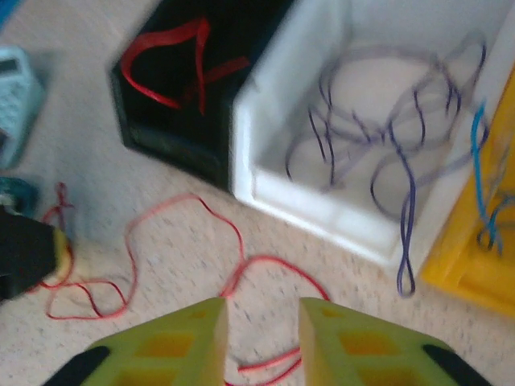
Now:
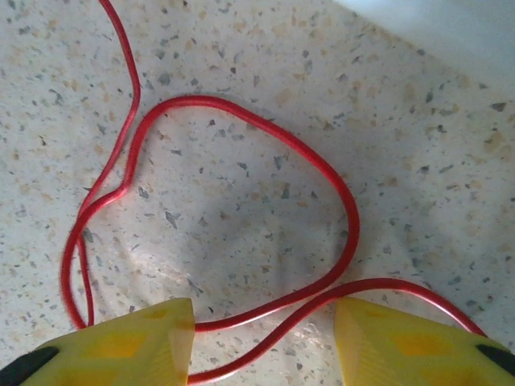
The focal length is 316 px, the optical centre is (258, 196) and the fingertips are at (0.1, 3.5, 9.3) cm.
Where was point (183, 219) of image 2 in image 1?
[254, 317]
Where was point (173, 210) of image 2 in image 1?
[249, 313]
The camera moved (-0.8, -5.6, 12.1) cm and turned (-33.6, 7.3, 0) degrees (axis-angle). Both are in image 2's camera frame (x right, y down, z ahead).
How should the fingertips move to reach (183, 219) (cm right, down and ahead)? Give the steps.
Same point in image 1: (254, 317)
Lens distortion: small
With the camera's turn undone = (254, 317) rotated by (33.6, -7.3, 0) degrees = (213, 125)
Parallax in y = 125 - 219 = -94 px
Pixels from centre = 125 - 196 = -71 px
Depth = (focal length × move down - pixels from centre × move ahead) / parallax = (316 × (-5.6) - (-71) × 12.1) / (-94) = (-1769.6 - (-859.1)) / (-94) = -910.5 / (-94) = 9.7 cm
Right of the camera = (x - centre x) × depth / focal length = (183 - 258) × 9.7 / 316 = -2.3 cm
Down from the camera = (y - centre y) × depth / focal length = (219 - 196) × 9.7 / 316 = 0.7 cm
Offset = (right, down, depth) - fingertips = (-2.3, 0.7, 9.7) - (0.1, 3.5, 9.3) = (-2.4, -2.8, 0.4) cm
Between the fingers? no
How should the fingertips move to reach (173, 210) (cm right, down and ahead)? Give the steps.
Same point in image 1: (249, 313)
Lens distortion: small
With the camera's turn undone = (249, 313) rotated by (33.6, -7.3, 0) degrees = (208, 121)
Parallax in y = 121 - 210 = -89 px
Pixels from centre = 121 - 196 = -75 px
Depth = (focal length × move down - pixels from centre × move ahead) / parallax = (316 × (-5.6) - (-75) × 12.1) / (-89) = (-1769.6 - (-907.5)) / (-89) = -862.1 / (-89) = 9.7 cm
Right of the camera = (x - centre x) × depth / focal length = (173 - 258) × 9.7 / 316 = -2.6 cm
Down from the camera = (y - centre y) × depth / focal length = (210 - 196) × 9.7 / 316 = 0.4 cm
Offset = (right, down, depth) - fingertips = (-2.6, 0.4, 9.7) - (0.1, 3.5, 9.3) = (-2.7, -3.1, 0.4) cm
Between the fingers? no
